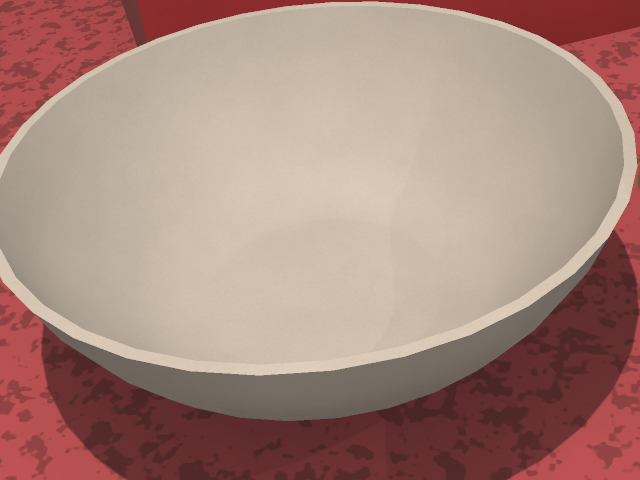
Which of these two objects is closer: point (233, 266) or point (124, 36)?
point (233, 266)

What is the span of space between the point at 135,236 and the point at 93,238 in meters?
0.015

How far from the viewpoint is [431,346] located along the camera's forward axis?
207 millimetres

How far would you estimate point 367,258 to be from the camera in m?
0.310

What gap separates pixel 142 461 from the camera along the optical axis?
0.262 metres

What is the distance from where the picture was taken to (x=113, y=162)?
1.031 ft

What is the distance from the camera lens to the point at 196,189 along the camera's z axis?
0.328m

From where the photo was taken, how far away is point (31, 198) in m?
0.283

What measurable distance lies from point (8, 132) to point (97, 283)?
0.446 feet

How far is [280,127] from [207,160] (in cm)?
2.6

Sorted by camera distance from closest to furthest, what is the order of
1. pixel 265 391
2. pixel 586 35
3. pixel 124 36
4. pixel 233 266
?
pixel 265 391, pixel 233 266, pixel 586 35, pixel 124 36

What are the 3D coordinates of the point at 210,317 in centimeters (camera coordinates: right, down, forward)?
(-3.1, 2.2, 29.6)

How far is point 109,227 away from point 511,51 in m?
0.129

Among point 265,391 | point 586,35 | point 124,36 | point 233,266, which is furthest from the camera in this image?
point 124,36

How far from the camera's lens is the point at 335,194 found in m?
0.334

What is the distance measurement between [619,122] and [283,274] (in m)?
0.105

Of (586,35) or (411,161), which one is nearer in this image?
(411,161)

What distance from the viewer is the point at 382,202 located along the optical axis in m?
0.329

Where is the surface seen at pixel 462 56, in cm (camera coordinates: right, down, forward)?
(4.4, -5.6, 32.0)

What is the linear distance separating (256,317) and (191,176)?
5.8 centimetres

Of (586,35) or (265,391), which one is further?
(586,35)

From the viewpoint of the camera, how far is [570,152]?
28.5 centimetres

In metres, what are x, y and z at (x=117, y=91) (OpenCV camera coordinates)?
(-0.062, -0.045, 0.317)
